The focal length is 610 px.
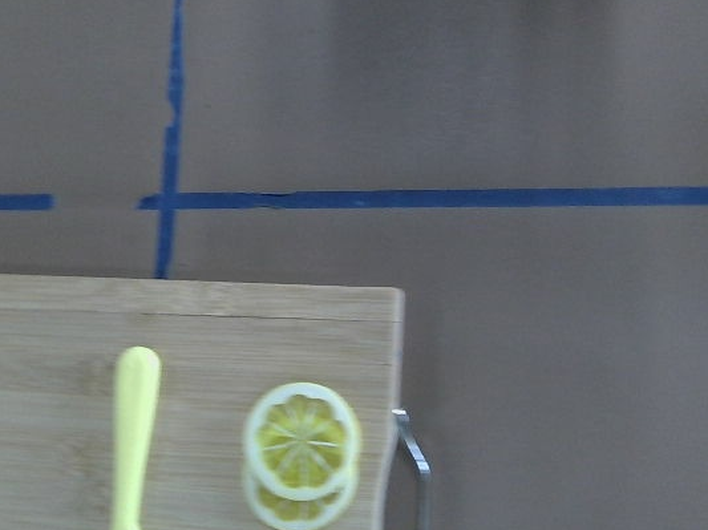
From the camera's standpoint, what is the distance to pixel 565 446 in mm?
332

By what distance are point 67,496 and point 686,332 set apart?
1.135ft

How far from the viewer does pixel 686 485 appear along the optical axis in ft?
1.07

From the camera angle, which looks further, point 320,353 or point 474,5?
point 474,5

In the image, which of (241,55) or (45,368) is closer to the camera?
(45,368)

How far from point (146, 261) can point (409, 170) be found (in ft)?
0.53

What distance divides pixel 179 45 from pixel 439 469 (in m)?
0.29

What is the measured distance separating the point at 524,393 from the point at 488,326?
0.04 m

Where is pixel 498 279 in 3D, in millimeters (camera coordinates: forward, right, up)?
(343, 80, -8)

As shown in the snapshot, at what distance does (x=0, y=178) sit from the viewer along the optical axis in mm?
370

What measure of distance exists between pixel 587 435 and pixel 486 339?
0.07m

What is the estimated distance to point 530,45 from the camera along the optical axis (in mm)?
354

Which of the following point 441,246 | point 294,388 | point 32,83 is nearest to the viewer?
point 294,388

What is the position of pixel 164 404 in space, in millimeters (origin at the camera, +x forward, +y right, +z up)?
(336, -105, -77)

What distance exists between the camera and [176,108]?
368 mm

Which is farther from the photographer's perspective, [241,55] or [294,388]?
[241,55]

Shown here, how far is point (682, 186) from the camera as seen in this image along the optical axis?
34.0 centimetres

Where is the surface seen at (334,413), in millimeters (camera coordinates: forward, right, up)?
(322, -10, -78)

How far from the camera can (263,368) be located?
33.4 centimetres

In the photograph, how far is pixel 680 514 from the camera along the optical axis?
0.32m

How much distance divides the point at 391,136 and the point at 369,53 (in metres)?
0.05

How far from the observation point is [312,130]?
1.181 ft

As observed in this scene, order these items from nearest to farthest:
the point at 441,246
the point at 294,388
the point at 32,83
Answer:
the point at 294,388 → the point at 441,246 → the point at 32,83
